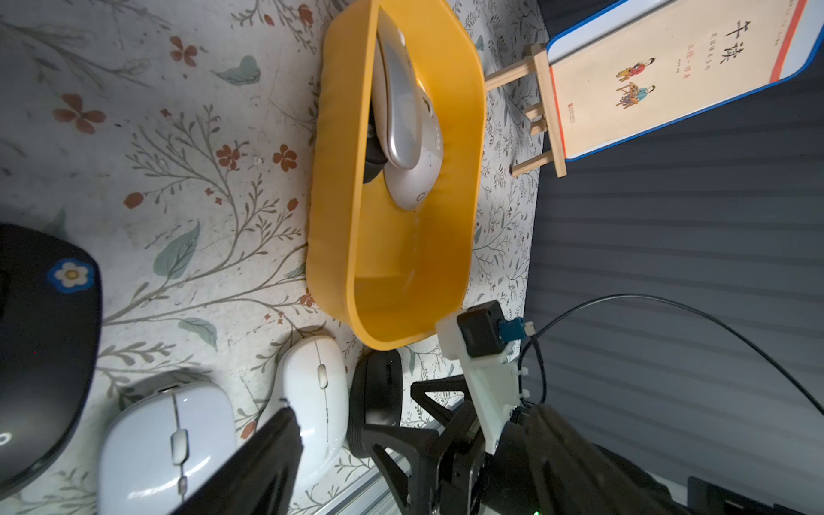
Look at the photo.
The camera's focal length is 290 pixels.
Which one is less far from the gripper tips: the black mouse at (x=376, y=395) or the white mouse at (x=310, y=376)?
the white mouse

If I wanted my jaws lined up with the flower sticker at (x=70, y=274), how far would I slide sideways? (in centimeters)
left 13.4 centimetres

how far do the fingers have to go forward to get to the flower sticker at (x=70, y=274)
(in centimeters)
3.6 centimetres

Determine, in the wrist camera frame, whether the TCP must shift up or down to point straight at the flower sticker at (x=70, y=274).
up

